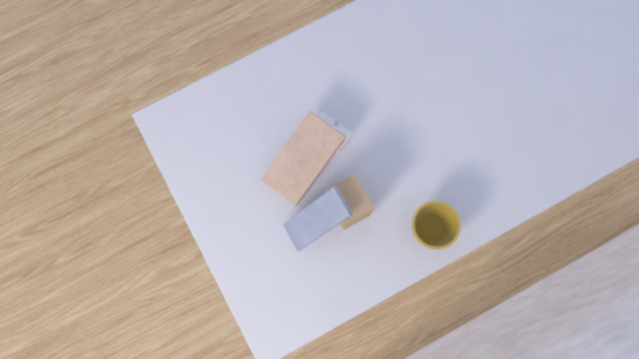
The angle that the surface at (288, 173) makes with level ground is 16°.
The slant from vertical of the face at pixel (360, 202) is 90°.
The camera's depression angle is 79°.
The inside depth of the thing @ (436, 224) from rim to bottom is 6.1 cm.
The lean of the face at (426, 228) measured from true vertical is 90°.
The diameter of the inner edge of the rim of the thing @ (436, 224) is 7.7 cm.
